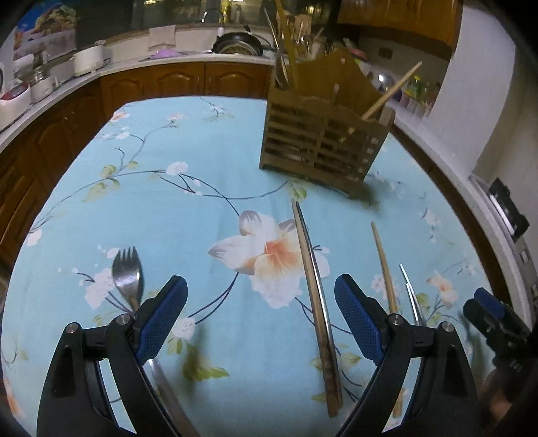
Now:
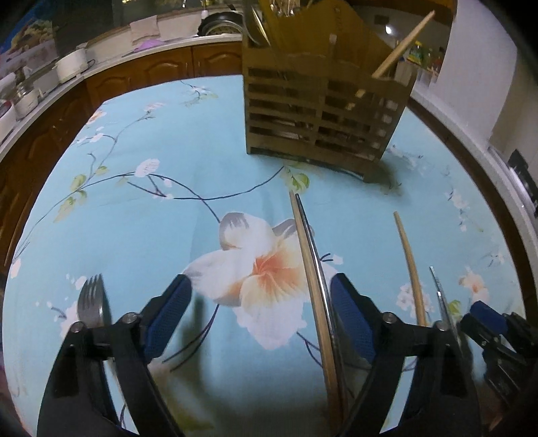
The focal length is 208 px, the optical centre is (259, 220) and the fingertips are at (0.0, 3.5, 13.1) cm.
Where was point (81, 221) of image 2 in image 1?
[114, 203]
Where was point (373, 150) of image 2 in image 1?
[358, 174]
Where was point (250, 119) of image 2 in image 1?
[266, 141]
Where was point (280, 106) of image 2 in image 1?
[290, 135]
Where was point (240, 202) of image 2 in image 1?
[255, 204]
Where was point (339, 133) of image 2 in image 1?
[332, 159]
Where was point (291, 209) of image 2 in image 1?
[292, 212]
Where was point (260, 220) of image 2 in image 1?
[269, 217]
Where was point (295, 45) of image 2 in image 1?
[307, 86]
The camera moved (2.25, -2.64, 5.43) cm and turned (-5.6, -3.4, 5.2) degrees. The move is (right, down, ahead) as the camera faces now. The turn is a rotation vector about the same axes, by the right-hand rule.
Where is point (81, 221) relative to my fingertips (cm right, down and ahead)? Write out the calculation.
Same point in image 1: (114, 203)
Lens distortion: too large to triangulate
Depth ~ 15.7 cm
Right of the camera ~ -18.5 cm
Down from the camera ~ 0.0 cm
Offset = (right, down, depth) - fingertips = (-18.5, 0.0, 15.7) - (0.0, 3.5, 13.1) = (-18.5, -3.5, 2.6) cm
Between the fingers? no
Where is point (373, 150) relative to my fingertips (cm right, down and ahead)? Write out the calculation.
Same point in image 1: (358, 174)
Lens distortion: too large to triangulate
Depth ~ 17.3 cm
Right of the camera ~ 11.1 cm
Down from the camera ~ -6.9 cm
Offset = (right, down, depth) - fingertips = (11.1, -6.9, 17.3) - (0.0, 3.5, 13.1) = (11.1, -10.4, 4.2) cm
Between the fingers? no
